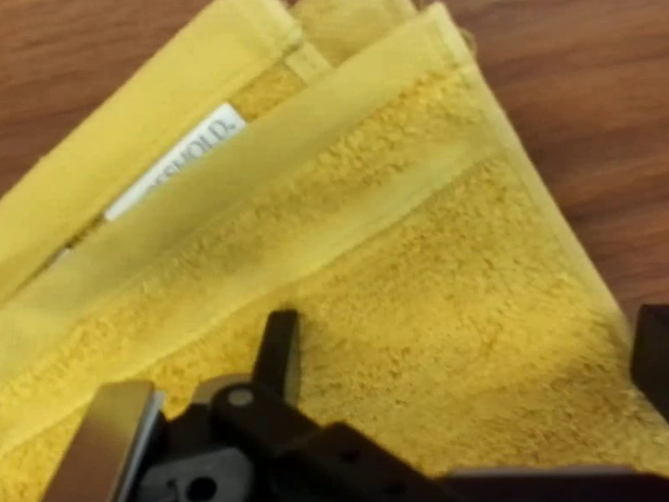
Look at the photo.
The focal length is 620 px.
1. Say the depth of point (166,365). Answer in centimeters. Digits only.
16.8
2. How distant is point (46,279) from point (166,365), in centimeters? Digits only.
3.7
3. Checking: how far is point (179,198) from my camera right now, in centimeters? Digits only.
15.5
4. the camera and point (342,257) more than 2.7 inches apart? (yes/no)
Yes
